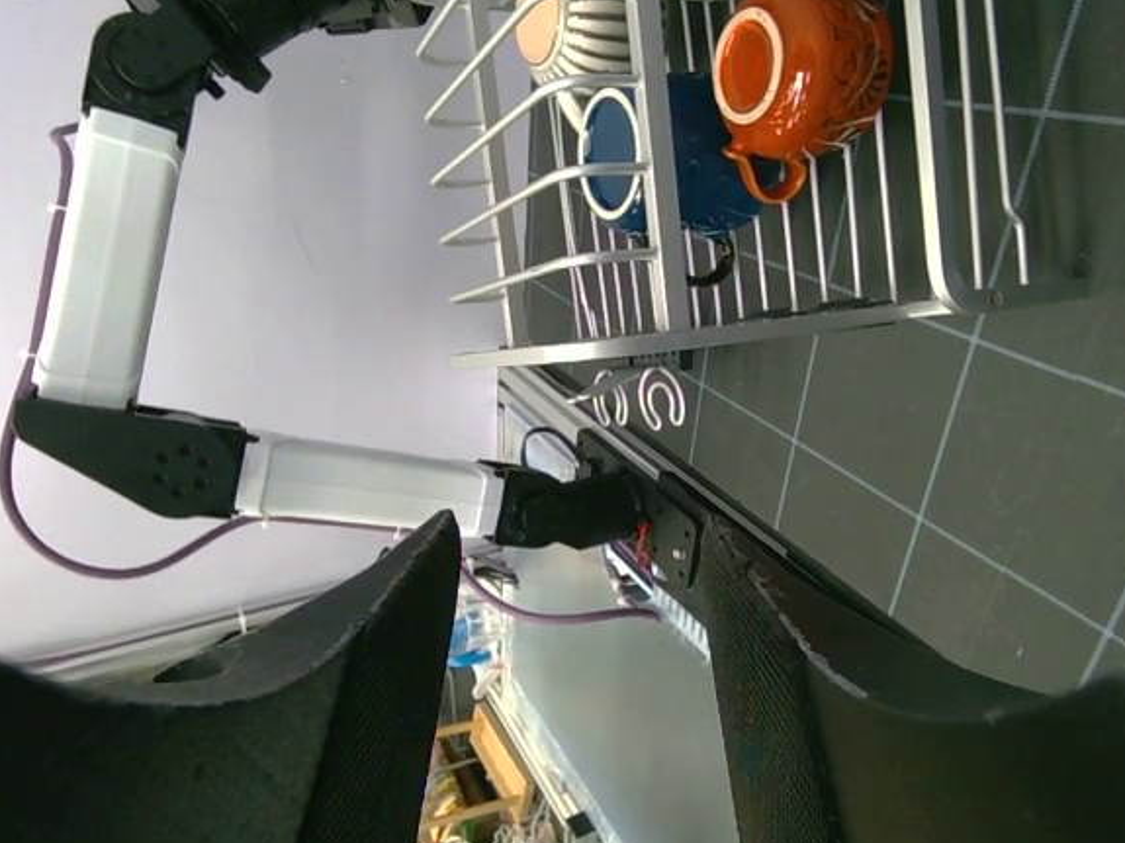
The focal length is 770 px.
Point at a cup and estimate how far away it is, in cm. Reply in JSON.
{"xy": [801, 61], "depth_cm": 33.8}
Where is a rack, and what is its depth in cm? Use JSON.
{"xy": [885, 241], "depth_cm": 42.3}
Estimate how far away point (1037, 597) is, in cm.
38.4
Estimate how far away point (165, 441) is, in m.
0.480
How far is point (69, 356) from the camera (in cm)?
46.0
